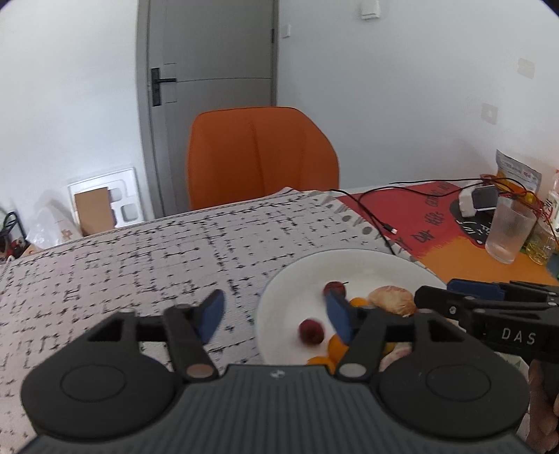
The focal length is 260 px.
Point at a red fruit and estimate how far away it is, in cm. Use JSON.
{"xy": [311, 331], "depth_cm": 21.6}
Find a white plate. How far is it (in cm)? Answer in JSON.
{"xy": [292, 298], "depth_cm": 24.5}
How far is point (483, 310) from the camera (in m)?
0.102
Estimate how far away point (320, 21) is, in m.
0.976
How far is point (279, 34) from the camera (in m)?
1.319
